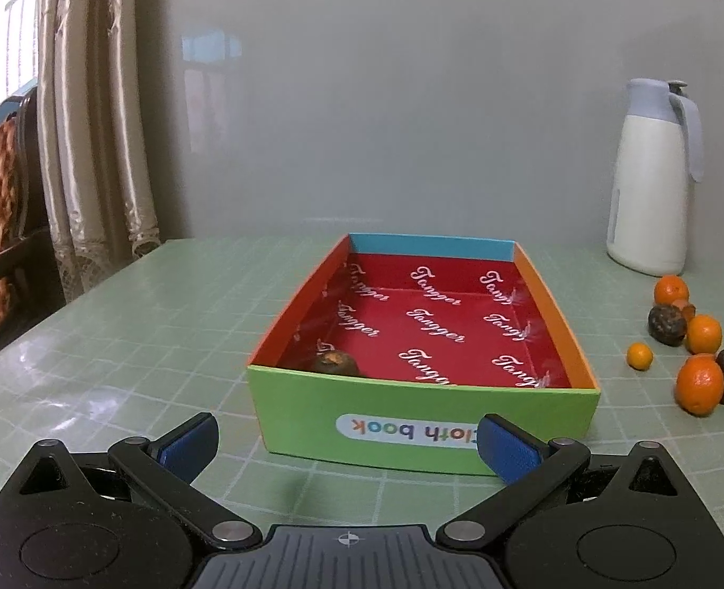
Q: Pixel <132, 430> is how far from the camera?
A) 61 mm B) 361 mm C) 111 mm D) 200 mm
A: D)
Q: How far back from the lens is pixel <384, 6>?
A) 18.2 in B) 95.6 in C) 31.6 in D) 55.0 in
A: A)
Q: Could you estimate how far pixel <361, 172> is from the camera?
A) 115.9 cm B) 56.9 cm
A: B)
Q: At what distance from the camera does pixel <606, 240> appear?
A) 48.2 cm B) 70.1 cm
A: A)
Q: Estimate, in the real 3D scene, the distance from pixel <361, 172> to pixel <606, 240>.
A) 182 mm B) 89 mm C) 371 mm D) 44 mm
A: C)
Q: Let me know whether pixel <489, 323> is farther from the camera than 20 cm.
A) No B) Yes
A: B)
